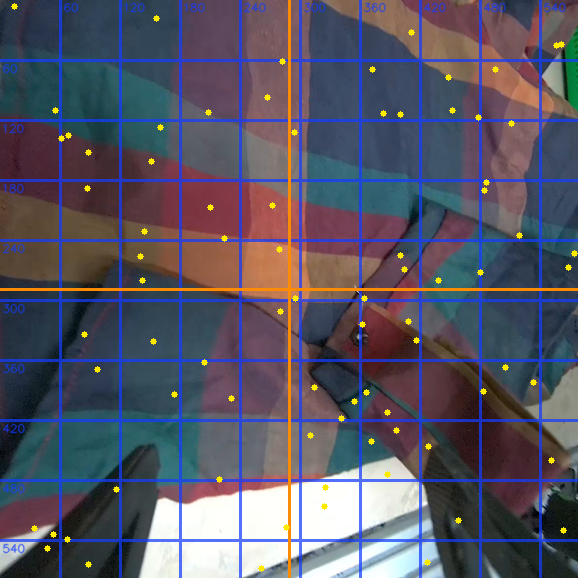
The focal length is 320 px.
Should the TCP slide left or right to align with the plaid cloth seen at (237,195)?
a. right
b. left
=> b. left
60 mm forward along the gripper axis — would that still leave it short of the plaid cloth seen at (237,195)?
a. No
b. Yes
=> b. Yes
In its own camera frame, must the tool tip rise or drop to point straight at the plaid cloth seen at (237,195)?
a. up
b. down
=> a. up
